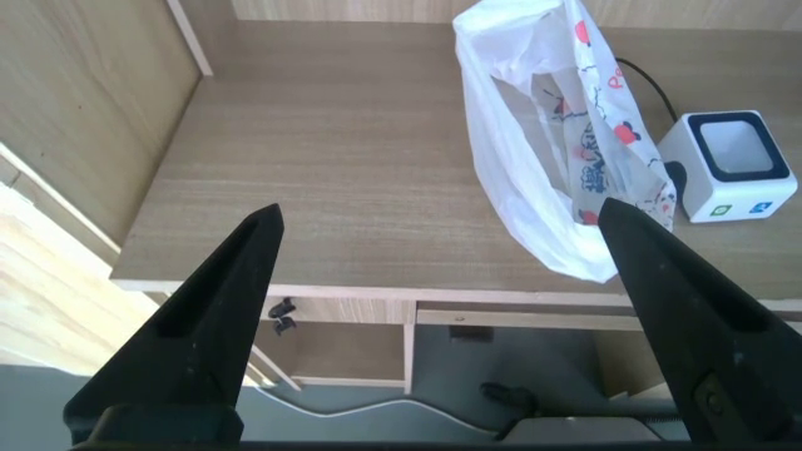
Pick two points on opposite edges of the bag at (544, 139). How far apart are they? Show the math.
Actual size ≈ 19.8 cm
Edge pixels: (476, 172), (633, 99)
Size in the image = √((633 - 476)² + (172 - 99)²) = 173 px
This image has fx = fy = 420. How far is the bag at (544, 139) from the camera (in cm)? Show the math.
Distance = focal length × actual size / size in the image = 420 × 19.8 / 173 = 48.1 cm
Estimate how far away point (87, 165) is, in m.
0.404
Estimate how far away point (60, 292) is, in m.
0.529
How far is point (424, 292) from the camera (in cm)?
41.0
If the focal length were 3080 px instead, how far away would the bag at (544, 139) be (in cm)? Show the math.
Distance = focal length × actual size / size in the image = 3080 × 19.8 / 173 = 352.5 cm
